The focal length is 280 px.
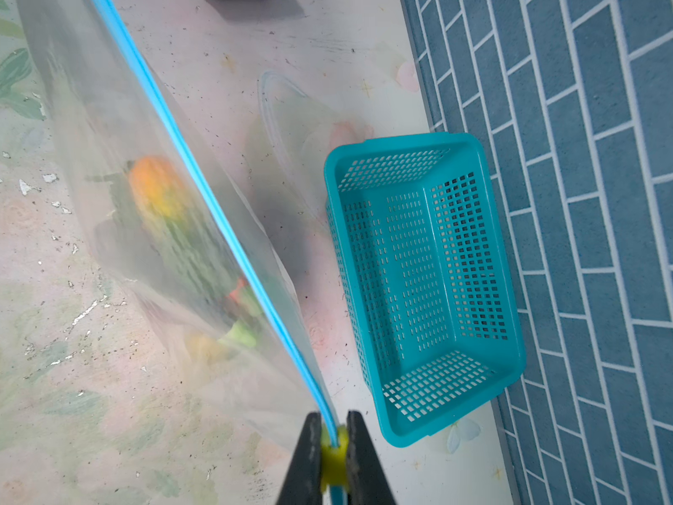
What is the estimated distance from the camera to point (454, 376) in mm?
436

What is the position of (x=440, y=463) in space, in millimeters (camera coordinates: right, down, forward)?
(181, 345, 488)

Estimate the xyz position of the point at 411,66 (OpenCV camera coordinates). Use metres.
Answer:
(0.137, -0.318, 0.538)

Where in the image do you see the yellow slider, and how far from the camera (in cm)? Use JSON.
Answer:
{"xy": [332, 455], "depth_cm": 7.8}

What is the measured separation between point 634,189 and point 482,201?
0.519ft

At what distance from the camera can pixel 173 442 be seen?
1.102ft

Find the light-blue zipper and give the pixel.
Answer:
(204, 184)

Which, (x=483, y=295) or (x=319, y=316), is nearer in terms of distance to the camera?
(x=319, y=316)

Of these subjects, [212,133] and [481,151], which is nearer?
[212,133]

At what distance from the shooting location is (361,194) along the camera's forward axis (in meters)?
0.46

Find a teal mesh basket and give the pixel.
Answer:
(423,285)

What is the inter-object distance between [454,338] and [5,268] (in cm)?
61.8

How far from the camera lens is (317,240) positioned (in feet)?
1.42

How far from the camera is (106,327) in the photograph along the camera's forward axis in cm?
32.1

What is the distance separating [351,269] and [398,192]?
0.717ft

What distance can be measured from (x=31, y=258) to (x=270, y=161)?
292 mm

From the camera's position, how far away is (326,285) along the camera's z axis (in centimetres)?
43.3

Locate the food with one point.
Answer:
[164, 196]

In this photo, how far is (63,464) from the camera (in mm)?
294

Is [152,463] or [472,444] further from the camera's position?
[472,444]

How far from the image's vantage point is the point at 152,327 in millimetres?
338
